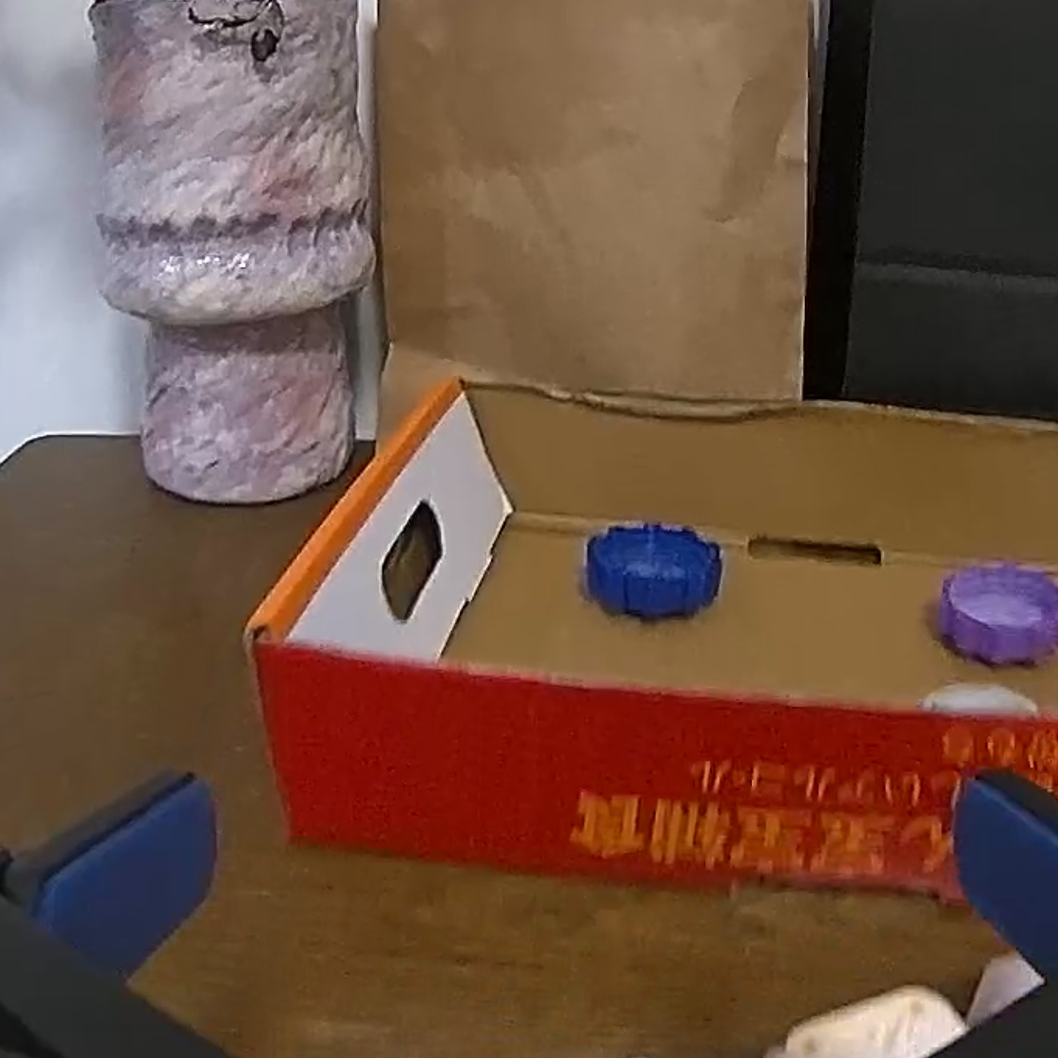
- Which object has the smaller footprint in reality, the vase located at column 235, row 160 or the blue cap located at column 640, row 567?
= blue cap
- Which is it for the vase to reach the cardboard box located at column 451, row 693: farther from the camera, or closer to it?
= closer
- Moving the vase horizontally to reach the blue cap located at column 640, row 567: right or left?
= right
- Down or up: in the picture, where is the vase compared with the blue cap located at column 640, row 567?
= up
- Given the location of the blue cap located at column 640, row 567, what camera-frame translation (left/right, up/down, forward/back) would bring the brown paper bag located at column 589, row 112 to it? In cm, please. A rough figure will do.
= 2 right / 21 down / 6 back
- If the blue cap located at column 640, row 567 were picked up and set down at the cardboard box located at column 451, row 693, which way would it have moved across the image: left or right?
= left
- On the screen, to get to the cardboard box located at column 451, row 693, which vertical direction does the vase need to take?
= down
